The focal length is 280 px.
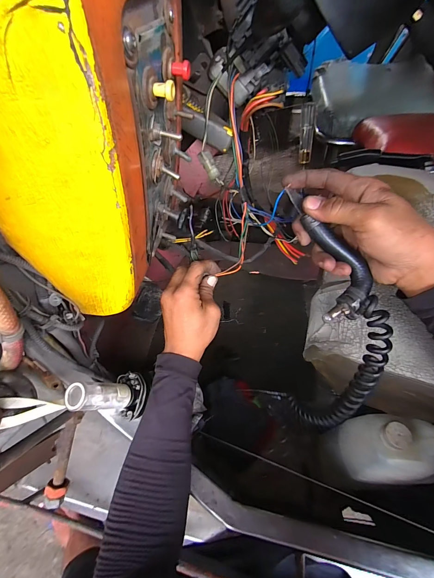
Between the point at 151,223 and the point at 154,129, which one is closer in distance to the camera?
the point at 154,129

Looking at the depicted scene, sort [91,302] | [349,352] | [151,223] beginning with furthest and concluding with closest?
[349,352]
[91,302]
[151,223]

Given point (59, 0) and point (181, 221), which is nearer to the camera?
point (59, 0)

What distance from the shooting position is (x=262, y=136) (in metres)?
1.412

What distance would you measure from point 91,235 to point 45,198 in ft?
0.130

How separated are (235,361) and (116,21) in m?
0.651

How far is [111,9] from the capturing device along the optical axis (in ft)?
0.465

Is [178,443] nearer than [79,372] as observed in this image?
Yes

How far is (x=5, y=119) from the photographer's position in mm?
163

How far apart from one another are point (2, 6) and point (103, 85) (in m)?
0.045

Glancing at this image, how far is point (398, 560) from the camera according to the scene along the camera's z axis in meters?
0.302

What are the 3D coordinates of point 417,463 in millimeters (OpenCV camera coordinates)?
(250, 218, 345)

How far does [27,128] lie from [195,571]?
616 millimetres

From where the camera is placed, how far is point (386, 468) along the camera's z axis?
355mm

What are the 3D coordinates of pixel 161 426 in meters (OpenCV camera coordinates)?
(-0.065, 0.162, 0.327)

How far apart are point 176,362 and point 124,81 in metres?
0.284

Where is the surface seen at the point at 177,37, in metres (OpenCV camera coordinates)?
(-0.033, -0.214, 0.235)

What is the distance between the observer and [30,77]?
14.3 cm

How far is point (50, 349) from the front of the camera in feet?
1.065

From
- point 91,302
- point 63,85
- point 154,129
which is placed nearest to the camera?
point 63,85

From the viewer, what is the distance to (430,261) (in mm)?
237

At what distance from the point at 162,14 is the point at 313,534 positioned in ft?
1.734

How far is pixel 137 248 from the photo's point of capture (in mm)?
258
